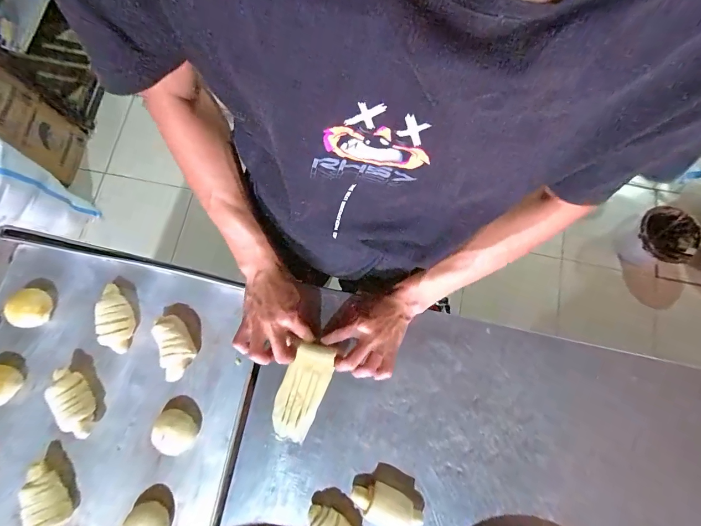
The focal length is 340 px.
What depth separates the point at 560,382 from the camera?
1.686 feet

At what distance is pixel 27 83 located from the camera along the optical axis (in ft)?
4.101

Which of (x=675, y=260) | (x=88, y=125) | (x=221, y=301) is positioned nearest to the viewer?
(x=221, y=301)

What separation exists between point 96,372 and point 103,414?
61mm

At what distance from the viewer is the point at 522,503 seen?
485 mm

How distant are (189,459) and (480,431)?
1.373ft

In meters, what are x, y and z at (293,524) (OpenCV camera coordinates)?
(-0.080, 0.362, 0.469)

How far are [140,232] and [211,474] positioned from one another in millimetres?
1439

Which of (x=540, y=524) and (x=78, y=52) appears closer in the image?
(x=540, y=524)

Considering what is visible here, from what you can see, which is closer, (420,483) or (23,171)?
(420,483)

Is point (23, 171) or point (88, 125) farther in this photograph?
point (88, 125)

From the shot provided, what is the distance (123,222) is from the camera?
1541mm

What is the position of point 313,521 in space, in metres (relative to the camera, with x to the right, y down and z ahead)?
(-0.048, 0.340, 0.445)

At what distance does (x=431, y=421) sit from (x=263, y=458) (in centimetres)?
24.9

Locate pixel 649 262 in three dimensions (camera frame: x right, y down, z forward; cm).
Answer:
(131.3, -0.4, 148.6)

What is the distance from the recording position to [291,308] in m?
0.432

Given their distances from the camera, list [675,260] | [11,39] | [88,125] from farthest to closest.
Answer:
[88,125] → [675,260] → [11,39]

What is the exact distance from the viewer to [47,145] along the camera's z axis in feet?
4.408

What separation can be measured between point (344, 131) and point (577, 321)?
64.05 inches

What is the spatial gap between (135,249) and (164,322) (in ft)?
4.302

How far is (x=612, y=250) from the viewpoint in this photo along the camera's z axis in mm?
1541

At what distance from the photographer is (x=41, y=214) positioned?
4.034 feet

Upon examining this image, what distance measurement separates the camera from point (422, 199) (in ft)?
1.079
